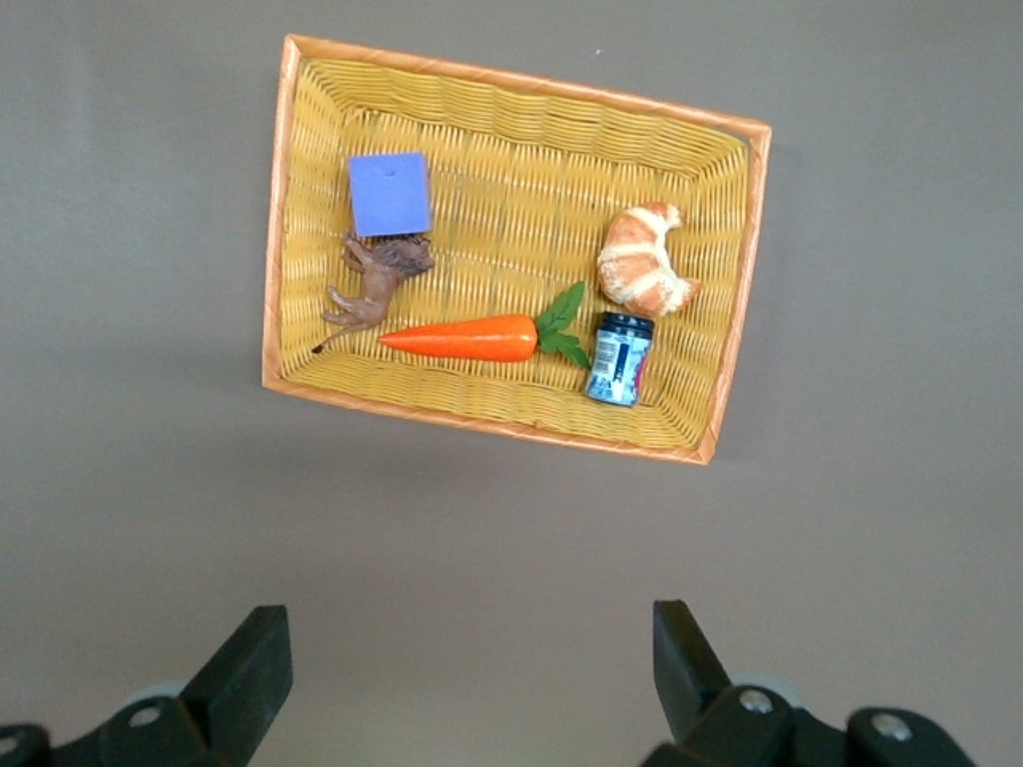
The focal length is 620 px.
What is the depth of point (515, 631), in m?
0.61
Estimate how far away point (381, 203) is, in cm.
49.7
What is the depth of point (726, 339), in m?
0.53
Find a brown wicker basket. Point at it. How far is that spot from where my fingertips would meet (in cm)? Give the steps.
Where the fingertips would meet: pixel (474, 611), depth ≈ 16.4 cm
Brown wicker basket: pixel (537, 160), depth ≈ 55.0 cm
Forward = object depth − fingertip depth = 55.0 − 16.4 = 38.6 cm
Right of the fingertips ≈ 3.1 cm
Down from the fingertips ≈ -26.1 cm
Total distance = √(forward² + right² + down²) = √(38.6² + 3.1² + (-26.1)²) = 46.7 cm
